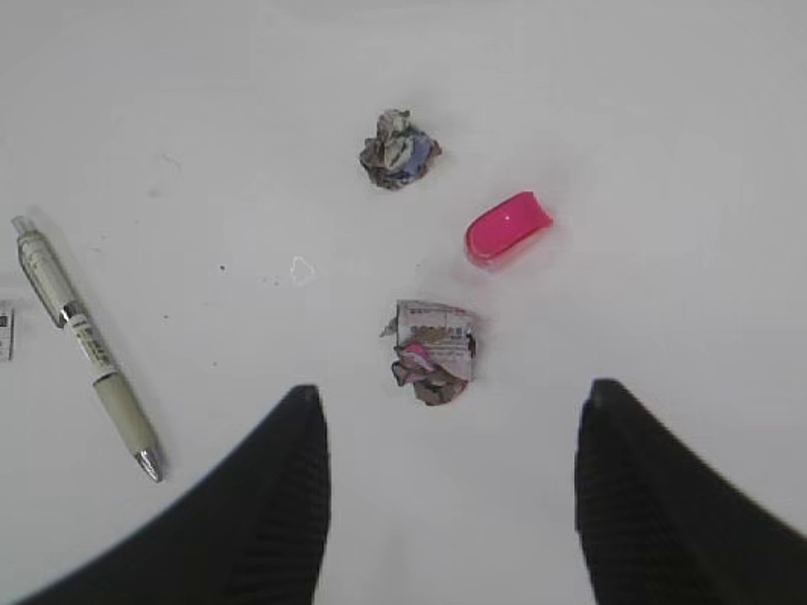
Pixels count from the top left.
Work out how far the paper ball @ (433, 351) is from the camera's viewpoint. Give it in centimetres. ~31.5 centimetres.
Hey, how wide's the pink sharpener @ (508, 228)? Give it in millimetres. ~21 millimetres.
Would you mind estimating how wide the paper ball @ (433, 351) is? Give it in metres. ~0.036 metres.
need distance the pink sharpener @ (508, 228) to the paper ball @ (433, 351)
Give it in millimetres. ~61 millimetres.
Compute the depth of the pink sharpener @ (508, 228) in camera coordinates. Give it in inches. ~12.3 inches.
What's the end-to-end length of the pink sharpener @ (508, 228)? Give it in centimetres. ~3.9 centimetres.
